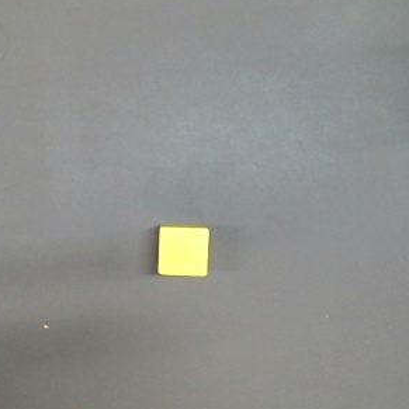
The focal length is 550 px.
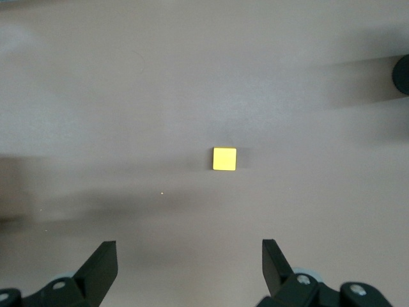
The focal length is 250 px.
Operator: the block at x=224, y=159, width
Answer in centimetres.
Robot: Close to 5.5 cm.
